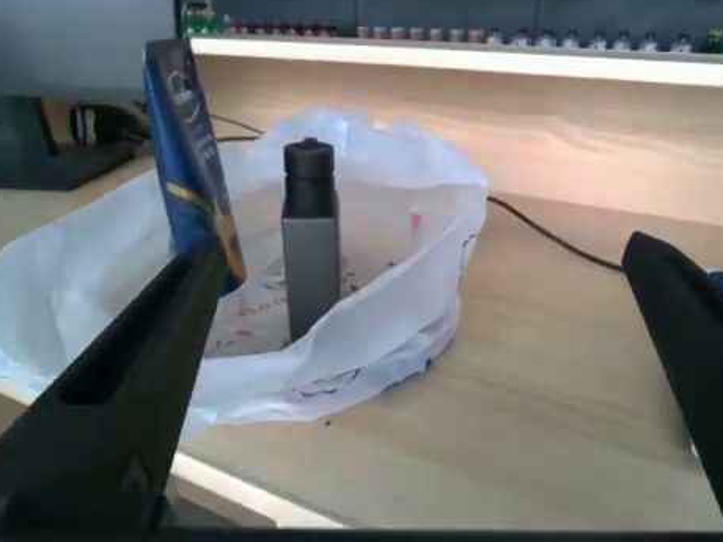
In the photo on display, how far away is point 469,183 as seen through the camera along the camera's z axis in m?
0.351

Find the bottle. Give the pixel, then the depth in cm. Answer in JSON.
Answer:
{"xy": [310, 241], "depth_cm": 24.4}

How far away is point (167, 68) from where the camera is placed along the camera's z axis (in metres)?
0.264

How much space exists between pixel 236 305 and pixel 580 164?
41.1 centimetres

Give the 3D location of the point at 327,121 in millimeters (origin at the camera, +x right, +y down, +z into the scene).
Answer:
(-25, -113, 392)

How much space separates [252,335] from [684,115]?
1.515 ft

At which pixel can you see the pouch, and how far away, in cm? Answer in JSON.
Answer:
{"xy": [192, 146], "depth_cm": 27.2}

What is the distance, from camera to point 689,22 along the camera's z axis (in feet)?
5.468

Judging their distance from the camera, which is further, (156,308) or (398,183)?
(398,183)

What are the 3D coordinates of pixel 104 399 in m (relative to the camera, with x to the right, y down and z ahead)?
(-0.040, 0.020, 0.082)

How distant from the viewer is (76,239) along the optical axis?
0.308 m

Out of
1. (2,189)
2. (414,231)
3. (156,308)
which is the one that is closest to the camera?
(156,308)

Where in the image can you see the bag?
[362, 327]

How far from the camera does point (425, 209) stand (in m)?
0.377

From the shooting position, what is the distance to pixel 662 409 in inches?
10.17

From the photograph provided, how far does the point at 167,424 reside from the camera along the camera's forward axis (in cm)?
8.9

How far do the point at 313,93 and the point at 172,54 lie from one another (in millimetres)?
405

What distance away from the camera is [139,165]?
2.160ft

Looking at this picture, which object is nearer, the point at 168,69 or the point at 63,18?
the point at 168,69

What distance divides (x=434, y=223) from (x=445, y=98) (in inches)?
10.87
